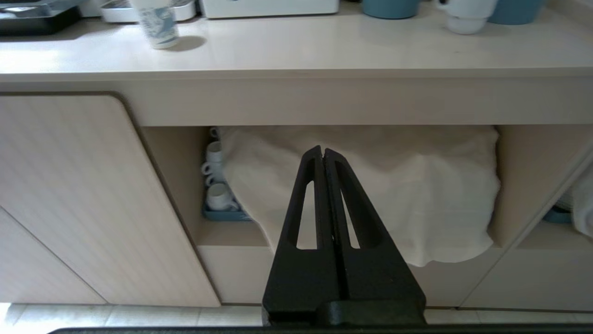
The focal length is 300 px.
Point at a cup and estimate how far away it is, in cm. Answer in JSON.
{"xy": [221, 202], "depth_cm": 83.5}
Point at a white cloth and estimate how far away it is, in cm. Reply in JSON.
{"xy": [425, 166], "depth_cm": 72.1}
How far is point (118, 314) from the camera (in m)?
1.074
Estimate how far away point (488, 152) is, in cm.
76.4
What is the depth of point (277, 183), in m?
0.777
